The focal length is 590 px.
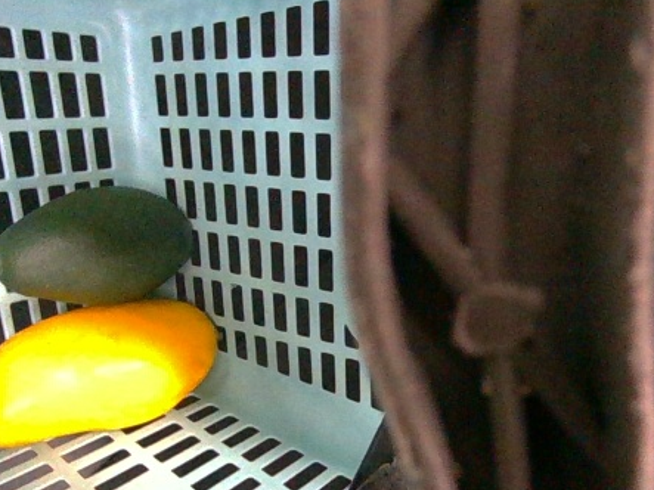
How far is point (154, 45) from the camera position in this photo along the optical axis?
31.6 centimetres

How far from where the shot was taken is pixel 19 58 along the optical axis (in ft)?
0.964

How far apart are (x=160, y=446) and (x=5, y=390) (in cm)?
7.4

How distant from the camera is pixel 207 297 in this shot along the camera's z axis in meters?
0.333

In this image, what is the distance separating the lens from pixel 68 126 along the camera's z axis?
1.030 ft

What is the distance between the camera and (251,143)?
11.63 inches

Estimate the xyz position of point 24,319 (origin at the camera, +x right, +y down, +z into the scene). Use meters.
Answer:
(-0.151, 0.038, 0.306)

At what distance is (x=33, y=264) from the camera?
280 mm

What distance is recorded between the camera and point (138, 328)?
0.297 m

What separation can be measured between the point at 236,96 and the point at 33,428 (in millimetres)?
181

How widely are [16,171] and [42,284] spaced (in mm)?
59

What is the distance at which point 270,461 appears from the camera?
0.292 m

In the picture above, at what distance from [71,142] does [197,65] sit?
76 mm

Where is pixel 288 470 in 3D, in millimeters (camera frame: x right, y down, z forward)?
(-19, 111, 284)

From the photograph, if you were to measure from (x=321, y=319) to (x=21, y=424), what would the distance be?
14.3 cm

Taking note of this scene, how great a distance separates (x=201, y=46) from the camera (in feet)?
0.989

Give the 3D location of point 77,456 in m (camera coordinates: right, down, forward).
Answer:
(-0.120, 0.102, 0.286)

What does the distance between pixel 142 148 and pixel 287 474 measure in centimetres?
18.9
